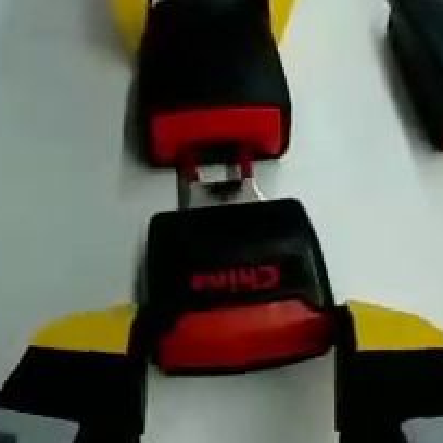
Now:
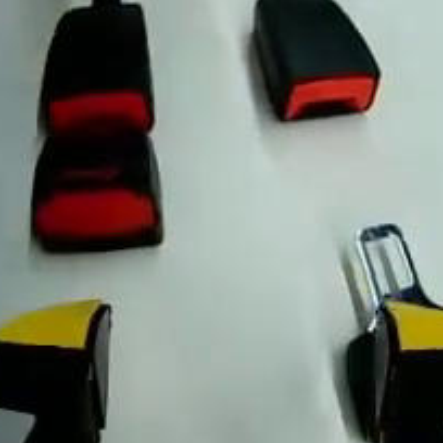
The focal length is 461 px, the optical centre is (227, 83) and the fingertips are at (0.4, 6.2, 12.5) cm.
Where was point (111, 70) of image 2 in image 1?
[226, 78]
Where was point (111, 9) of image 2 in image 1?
[213, 1]
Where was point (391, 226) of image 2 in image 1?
out of view
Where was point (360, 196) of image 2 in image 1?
out of view
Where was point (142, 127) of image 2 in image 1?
[273, 152]
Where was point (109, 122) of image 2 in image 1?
[231, 145]
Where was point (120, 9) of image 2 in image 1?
[224, 1]
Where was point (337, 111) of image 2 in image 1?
out of view
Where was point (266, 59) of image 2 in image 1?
[419, 74]
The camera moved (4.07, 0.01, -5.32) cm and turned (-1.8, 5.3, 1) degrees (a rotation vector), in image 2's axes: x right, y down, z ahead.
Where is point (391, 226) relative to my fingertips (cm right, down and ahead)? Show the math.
Match in image 1: out of view, so can't triangulate
Estimated depth ≈ 18.3 cm
Right of the camera ≈ 7.1 cm
Down from the camera ≈ 6.2 cm
Offset = (right, down, depth) − fingertips = (7.1, 6.2, 18.3) − (0.4, 6.2, 12.5) = (6.7, 0.0, 5.8) cm
Between the fingers? no
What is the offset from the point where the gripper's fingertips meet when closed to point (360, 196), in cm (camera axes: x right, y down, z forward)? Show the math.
Match in image 1: out of view, so can't triangulate
Estimated depth ≈ 20.3 cm
Right of the camera ≈ 6.2 cm
Down from the camera ≈ 5.2 cm
Offset = (right, down, depth) − fingertips = (6.2, 5.2, 20.3) − (0.4, 6.2, 12.5) = (5.8, -1.0, 7.8) cm
Between the fingers? no
